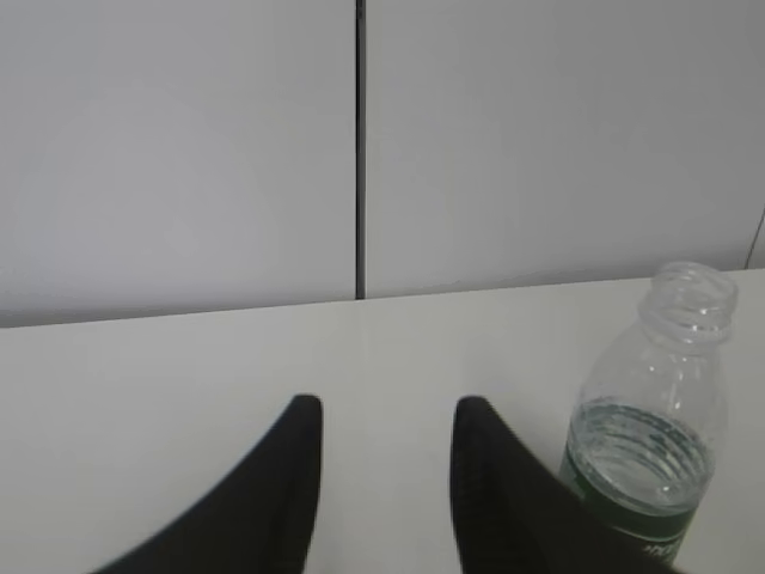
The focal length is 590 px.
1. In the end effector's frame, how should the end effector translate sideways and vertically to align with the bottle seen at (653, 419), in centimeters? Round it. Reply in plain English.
Move the gripper 11 centimeters right and 7 centimeters down.
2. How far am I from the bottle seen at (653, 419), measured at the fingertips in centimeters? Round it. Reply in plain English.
My estimate: 16 centimeters.
